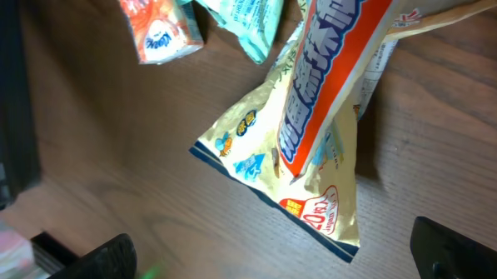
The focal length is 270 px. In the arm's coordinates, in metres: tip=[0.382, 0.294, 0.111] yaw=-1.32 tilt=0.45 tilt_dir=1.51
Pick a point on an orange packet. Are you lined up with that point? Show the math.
Orange packet: at (163, 26)
Spot straight below the gripper: (299, 199)
Offset right in the image: about -0.121 m
Offset up in the image: about 0.089 m
Image right, in the arm's axes = (cos(yaw), sin(yaw)) = (cos(-1.32), sin(-1.32)) = (0.248, -0.969)
Image up, in the arm's axes = (-sin(yaw), cos(yaw)) = (0.969, 0.248)
Move = offset right * image right + offset up * image up = -0.121 * (0.248, -0.969) + 0.089 * (0.969, 0.248) = (0.056, 0.139) m
Target = tip + move = (0.382, 0.294) + (0.056, 0.139) = (0.438, 0.433) m
Length of the move = sqrt(0.056^2 + 0.139^2) = 0.150 m
Lined up (within 0.02 m)? 0.150 >= 0.02, so no
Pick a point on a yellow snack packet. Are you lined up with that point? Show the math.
Yellow snack packet: at (278, 144)
Spot straight below the gripper: (299, 199)
Offset right in the image: about -0.016 m
Offset up in the image: about 0.023 m
Image right, in the arm's axes = (cos(yaw), sin(yaw)) = (cos(-1.32), sin(-1.32)) = (0.248, -0.969)
Image up, in the arm's axes = (-sin(yaw), cos(yaw)) = (0.969, 0.248)
Move = offset right * image right + offset up * image up = -0.016 * (0.248, -0.969) + 0.023 * (0.969, 0.248) = (0.018, 0.021) m
Target = tip + move = (0.382, 0.294) + (0.018, 0.021) = (0.400, 0.315) m
Length of the move = sqrt(0.018^2 + 0.021^2) = 0.028 m
Lined up (within 0.02 m)? 0.028 >= 0.02, so no
